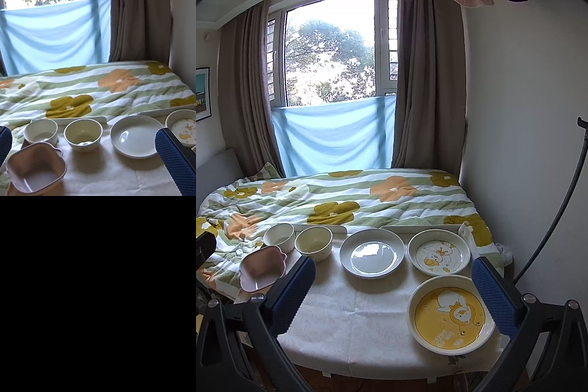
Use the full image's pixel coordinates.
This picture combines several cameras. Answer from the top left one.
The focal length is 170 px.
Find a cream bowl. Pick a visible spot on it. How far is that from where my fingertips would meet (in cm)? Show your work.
Where the fingertips would meet: at (84, 124), depth ~ 13.1 cm
Cream bowl: at (83, 134), depth ~ 55.3 cm
Ahead = object depth - fingertip depth = 55.3 - 13.1 = 42.2 cm
Right of the fingertips ~ -0.5 cm
Down from the fingertips ~ 14.5 cm
Distance = sqrt(ahead**2 + right**2 + down**2) = sqrt(42.2**2 + (-0.5)**2 + 14.5**2) = 44.6 cm
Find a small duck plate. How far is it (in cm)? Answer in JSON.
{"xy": [189, 125], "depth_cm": 53.6}
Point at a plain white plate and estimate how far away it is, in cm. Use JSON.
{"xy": [135, 139], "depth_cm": 53.1}
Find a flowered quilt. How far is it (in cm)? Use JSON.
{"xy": [57, 93], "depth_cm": 116.7}
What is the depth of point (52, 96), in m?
1.133
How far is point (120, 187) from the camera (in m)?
0.386
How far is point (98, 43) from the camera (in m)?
1.671
